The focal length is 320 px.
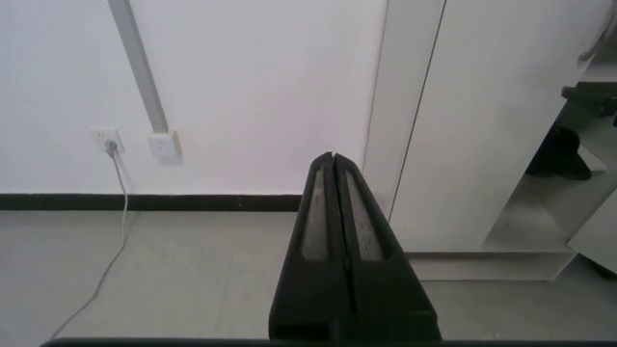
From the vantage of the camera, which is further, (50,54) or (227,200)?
(227,200)

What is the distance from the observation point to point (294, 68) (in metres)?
0.718

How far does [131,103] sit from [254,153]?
322mm

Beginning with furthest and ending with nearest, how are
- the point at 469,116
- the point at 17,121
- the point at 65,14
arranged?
the point at 17,121, the point at 65,14, the point at 469,116

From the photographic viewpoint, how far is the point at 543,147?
67.3 cm

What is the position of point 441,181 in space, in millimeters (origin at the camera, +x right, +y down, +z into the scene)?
(249, 6, 587)

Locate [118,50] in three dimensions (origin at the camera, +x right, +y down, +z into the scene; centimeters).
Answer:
(-41.4, -28.0, 69.0)

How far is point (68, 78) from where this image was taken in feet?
2.394

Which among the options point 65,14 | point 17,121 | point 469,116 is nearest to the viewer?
point 469,116

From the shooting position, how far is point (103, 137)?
82.5 cm

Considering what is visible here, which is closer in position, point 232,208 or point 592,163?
point 592,163

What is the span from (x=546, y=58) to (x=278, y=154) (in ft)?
1.979

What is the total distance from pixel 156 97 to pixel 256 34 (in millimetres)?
288

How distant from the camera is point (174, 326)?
0.733 meters

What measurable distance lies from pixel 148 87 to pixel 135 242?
1.487 ft

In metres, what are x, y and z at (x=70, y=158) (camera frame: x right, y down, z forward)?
(-0.654, -0.055, 0.871)

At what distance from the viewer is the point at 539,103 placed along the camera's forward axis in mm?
490

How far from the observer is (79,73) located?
0.722 metres

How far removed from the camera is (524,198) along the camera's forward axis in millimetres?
871

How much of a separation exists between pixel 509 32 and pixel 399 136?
21.8 cm

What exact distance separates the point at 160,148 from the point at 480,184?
749 millimetres

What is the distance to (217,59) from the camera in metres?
0.702

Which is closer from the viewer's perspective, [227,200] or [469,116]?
[469,116]
